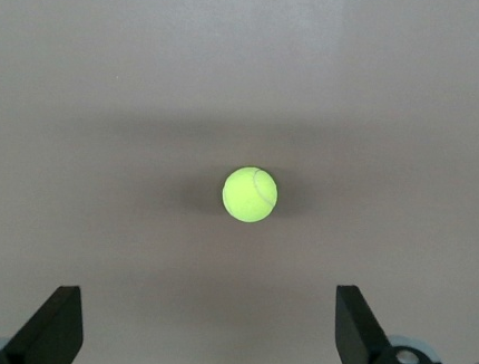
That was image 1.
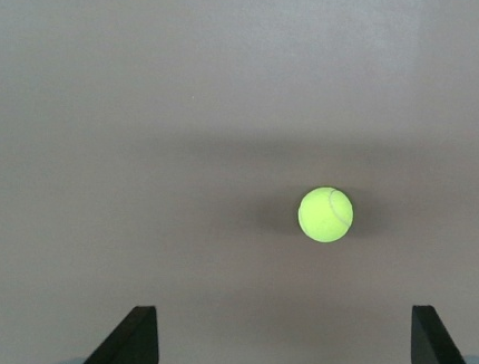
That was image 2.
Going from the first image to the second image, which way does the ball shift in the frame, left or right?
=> right
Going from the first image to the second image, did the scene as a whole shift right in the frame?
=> yes
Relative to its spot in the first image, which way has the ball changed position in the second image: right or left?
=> right
